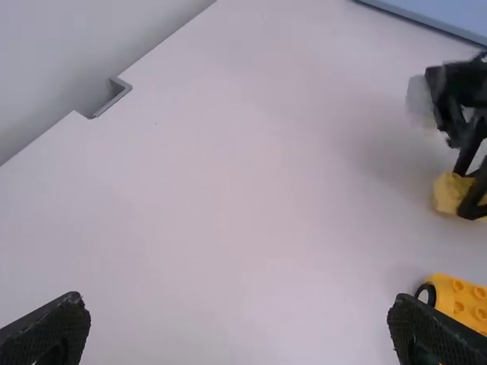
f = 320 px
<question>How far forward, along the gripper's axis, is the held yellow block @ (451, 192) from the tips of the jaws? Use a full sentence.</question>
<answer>In the gripper's forward direction, the gap from the tips to the held yellow block @ (451, 192) measures 183 mm.</answer>
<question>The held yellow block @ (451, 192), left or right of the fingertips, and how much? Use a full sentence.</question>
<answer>The lateral shift required before the jaws line up with the held yellow block @ (451, 192) is 193 mm right.</answer>
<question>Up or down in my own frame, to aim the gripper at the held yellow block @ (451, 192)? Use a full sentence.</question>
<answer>To aim directly at the held yellow block @ (451, 192), the end effector must shift, in its own frame, down.</answer>
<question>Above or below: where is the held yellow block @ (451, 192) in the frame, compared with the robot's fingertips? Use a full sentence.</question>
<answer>The held yellow block @ (451, 192) appears above the robot's fingertips in the frame.</answer>
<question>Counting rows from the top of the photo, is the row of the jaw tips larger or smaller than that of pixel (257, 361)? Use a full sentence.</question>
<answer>The row number is smaller for the jaw tips.</answer>
